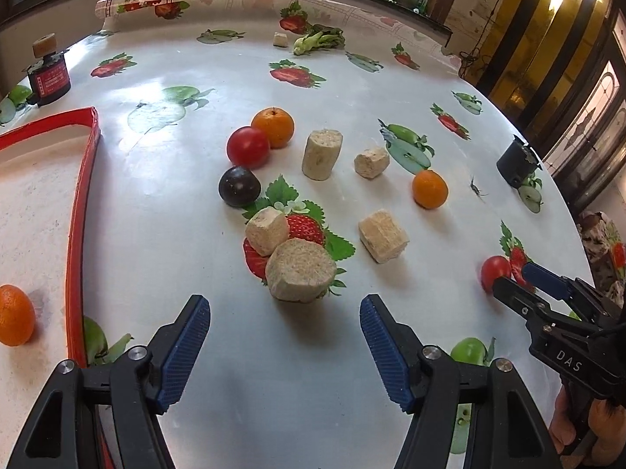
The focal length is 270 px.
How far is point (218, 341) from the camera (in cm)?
13.4
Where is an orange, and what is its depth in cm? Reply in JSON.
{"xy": [274, 122], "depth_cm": 20.2}
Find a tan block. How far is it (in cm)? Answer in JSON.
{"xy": [383, 238], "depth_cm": 16.7}
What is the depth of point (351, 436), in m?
0.11
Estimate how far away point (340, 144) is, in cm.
18.8
